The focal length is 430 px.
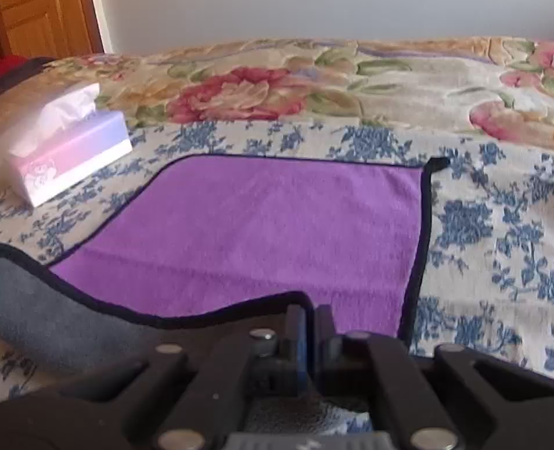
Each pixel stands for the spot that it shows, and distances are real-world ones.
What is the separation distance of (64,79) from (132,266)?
2.555 feet

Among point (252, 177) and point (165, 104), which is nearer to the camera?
point (252, 177)

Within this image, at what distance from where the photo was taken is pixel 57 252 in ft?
1.237

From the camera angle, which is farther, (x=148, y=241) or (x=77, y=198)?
(x=77, y=198)

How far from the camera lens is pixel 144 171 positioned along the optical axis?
1.612ft

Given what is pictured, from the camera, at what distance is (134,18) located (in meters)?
1.825

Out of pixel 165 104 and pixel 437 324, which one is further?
pixel 165 104

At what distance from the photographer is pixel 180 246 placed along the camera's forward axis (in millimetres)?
354

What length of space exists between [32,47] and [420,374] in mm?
1969

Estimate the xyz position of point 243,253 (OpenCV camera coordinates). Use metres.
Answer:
(-0.027, 0.022, 0.335)

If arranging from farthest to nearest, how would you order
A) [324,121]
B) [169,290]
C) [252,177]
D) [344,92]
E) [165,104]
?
[165,104] → [344,92] → [324,121] → [252,177] → [169,290]

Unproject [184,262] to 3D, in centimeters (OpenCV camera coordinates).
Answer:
(-7.3, 3.0, 33.4)

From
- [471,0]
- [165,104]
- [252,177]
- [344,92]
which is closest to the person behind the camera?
[252,177]

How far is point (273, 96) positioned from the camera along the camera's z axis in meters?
0.687

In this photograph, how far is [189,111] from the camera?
700 mm

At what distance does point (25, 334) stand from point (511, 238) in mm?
360

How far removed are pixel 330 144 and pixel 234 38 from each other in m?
1.461

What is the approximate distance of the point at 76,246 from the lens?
1.231 feet

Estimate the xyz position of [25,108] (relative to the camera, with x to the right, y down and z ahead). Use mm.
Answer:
(-538, -241, 777)

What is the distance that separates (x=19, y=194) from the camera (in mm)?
476

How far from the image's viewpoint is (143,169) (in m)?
0.496

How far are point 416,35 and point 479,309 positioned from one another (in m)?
1.488

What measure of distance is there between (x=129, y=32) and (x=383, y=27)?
4.002ft
